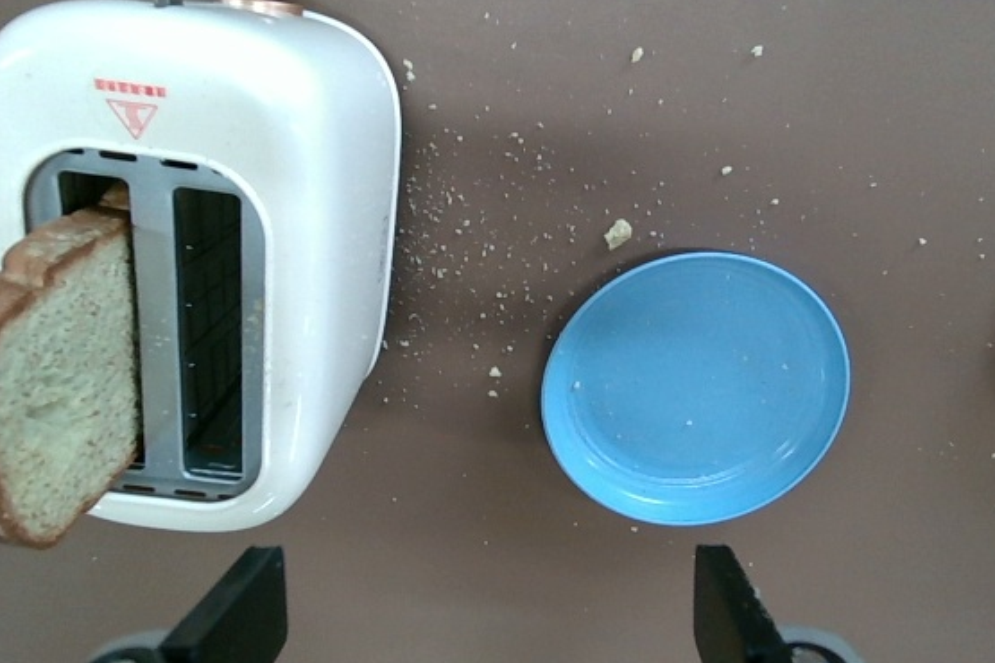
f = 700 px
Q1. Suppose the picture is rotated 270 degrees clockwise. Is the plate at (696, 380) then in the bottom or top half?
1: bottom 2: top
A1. 2

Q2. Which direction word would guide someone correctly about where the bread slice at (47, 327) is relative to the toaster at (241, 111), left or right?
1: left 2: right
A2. 1

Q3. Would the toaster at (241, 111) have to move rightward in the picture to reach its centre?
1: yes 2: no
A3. 1

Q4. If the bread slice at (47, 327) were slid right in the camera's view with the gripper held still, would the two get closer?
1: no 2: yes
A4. 2

